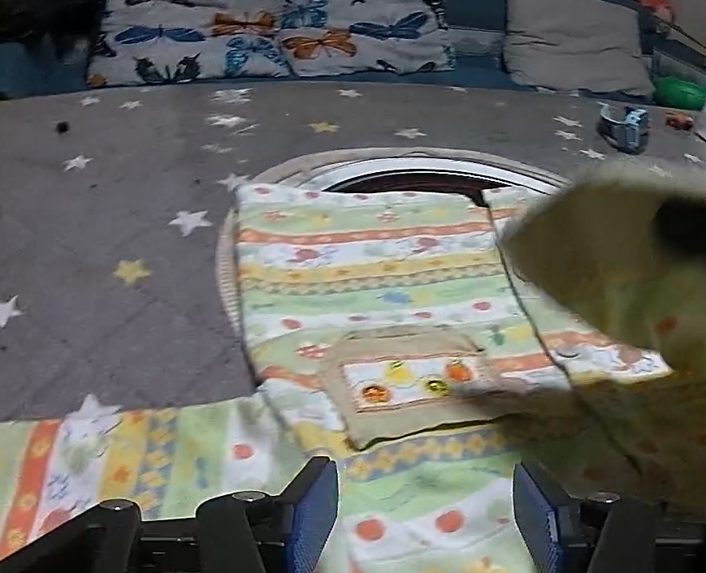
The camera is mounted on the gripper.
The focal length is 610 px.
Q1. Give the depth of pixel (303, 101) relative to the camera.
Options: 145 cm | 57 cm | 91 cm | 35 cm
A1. 57 cm

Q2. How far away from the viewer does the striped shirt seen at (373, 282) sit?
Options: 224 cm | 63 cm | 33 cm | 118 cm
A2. 33 cm

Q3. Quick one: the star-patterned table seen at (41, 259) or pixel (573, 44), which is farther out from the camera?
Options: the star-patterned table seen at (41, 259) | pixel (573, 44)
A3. pixel (573, 44)

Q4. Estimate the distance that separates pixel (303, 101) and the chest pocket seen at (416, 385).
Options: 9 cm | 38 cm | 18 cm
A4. 38 cm

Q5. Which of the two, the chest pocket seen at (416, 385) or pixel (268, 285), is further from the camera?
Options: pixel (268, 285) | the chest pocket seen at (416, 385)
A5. pixel (268, 285)

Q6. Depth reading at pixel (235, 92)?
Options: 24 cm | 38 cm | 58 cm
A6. 58 cm

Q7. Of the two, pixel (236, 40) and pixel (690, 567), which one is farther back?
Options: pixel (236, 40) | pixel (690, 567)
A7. pixel (236, 40)

